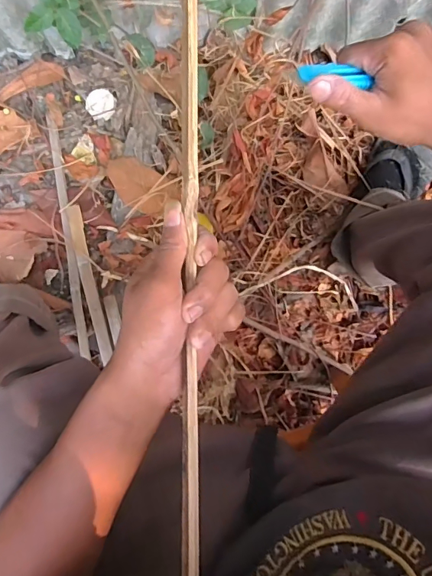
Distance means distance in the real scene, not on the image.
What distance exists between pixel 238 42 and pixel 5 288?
0.60 meters

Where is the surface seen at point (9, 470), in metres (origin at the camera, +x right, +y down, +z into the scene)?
(-0.164, 0.142, 0.358)

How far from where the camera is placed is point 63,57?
0.78 meters

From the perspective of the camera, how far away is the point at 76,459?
0.31m

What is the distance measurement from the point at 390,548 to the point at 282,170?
1.968 feet

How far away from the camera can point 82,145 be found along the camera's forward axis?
78.6 centimetres

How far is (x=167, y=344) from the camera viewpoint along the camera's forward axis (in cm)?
28.6

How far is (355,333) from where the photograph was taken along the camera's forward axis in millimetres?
823

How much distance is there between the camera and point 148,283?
285 millimetres

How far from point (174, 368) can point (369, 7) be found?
29.25 inches

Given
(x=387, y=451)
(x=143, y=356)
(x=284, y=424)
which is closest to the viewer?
(x=143, y=356)

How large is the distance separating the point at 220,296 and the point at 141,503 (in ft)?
0.77

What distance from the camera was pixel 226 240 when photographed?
2.452ft

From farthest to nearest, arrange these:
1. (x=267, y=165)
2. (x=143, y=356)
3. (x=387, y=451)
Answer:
(x=267, y=165)
(x=387, y=451)
(x=143, y=356)

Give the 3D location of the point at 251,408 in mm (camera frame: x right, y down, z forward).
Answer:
(58, 201, 781)

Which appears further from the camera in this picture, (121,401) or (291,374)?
(291,374)

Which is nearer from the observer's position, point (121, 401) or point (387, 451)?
point (121, 401)

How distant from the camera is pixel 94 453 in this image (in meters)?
0.31

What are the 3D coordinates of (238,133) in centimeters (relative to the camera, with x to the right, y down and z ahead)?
(3.4, -24.4, 66.2)

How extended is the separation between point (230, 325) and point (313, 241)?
54.5 centimetres

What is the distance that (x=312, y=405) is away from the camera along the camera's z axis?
2.629ft

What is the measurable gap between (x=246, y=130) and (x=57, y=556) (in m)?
0.57

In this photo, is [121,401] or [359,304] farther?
[359,304]
